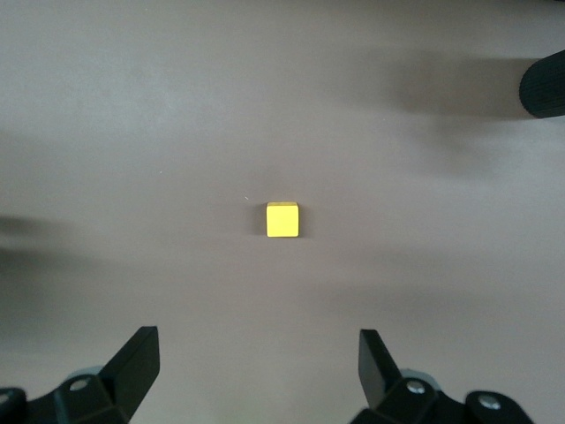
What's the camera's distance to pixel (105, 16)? ~53.4 centimeters.
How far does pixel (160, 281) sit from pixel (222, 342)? ~15.8 centimeters.
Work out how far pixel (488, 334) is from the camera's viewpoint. ~62.7 centimeters.
